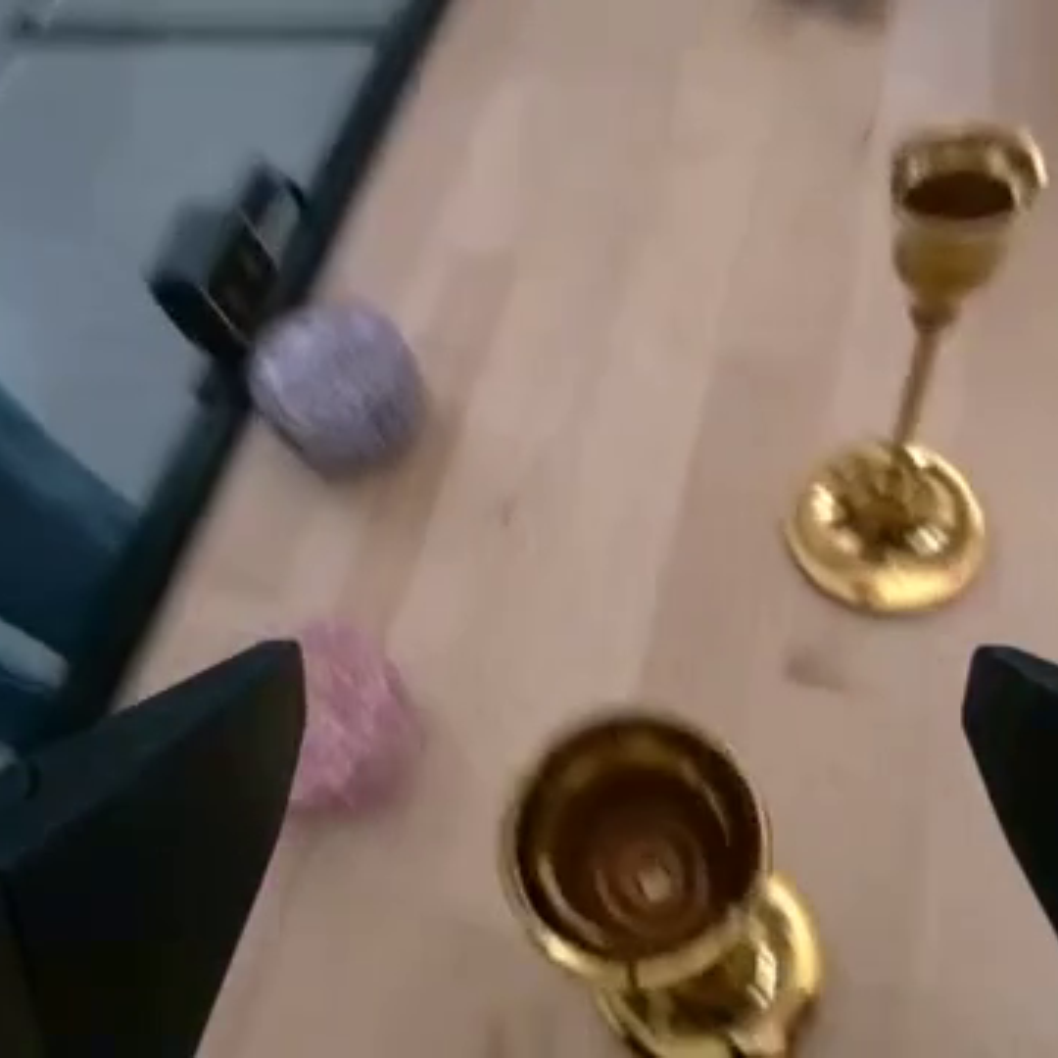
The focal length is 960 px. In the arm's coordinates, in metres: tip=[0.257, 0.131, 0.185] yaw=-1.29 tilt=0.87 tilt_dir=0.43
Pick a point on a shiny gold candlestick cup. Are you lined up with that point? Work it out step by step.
Shiny gold candlestick cup: pixel (650, 897)
Spot straight below the gripper: (690, 826)
Offset right in the image: about -0.009 m
Offset up in the image: about -0.012 m
Image right, in the arm's axes = (cos(yaw), sin(yaw)) = (cos(-1.29), sin(-1.29)) = (0.277, -0.961)
Image up, in the arm's axes = (-sin(yaw), cos(yaw)) = (0.961, 0.277)
Move = offset right * image right + offset up * image up = -0.009 * (0.277, -0.961) + (-0.012) * (0.961, 0.277) = (-0.014, 0.005) m
Target = tip + move = (0.257, 0.131) + (-0.014, 0.005) = (0.243, 0.136) m
Length of the move = sqrt((-0.014)^2 + 0.005^2) = 0.015 m
Lined up (within 0.02 m)? 0.015 < 0.02, so yes
